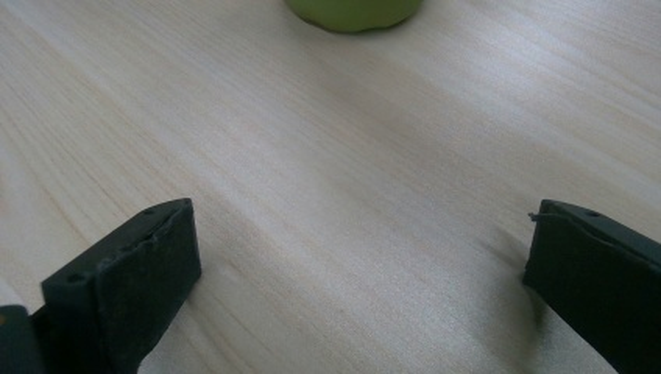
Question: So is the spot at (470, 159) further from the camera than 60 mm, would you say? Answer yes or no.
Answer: yes

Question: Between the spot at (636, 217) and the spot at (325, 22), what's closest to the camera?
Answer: the spot at (636, 217)

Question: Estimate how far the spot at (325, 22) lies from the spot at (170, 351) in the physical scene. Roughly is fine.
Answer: about 125 mm

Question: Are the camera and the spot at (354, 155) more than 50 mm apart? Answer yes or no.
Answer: yes

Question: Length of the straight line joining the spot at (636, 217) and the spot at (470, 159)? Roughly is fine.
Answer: about 53 mm

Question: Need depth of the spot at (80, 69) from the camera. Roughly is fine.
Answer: about 134 mm

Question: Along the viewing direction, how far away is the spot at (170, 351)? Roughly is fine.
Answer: about 88 mm

